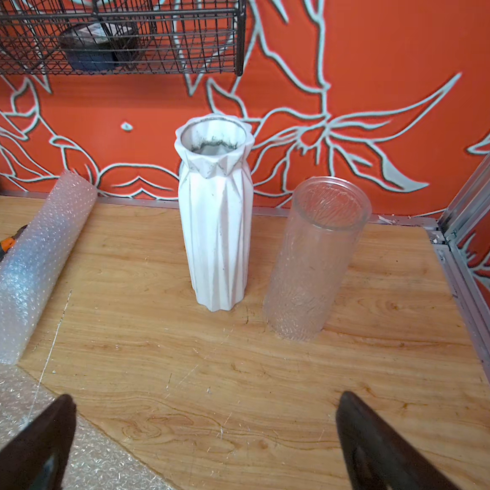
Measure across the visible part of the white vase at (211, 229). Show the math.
Actual span ≈ 23.9 cm
Endpoints: (209, 309), (215, 114)
Span in pixels = √((215 − 209)² + (309 − 114)²) = 195 px
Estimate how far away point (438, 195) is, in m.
0.49
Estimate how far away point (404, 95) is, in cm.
38.7
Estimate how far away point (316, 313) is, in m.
0.33
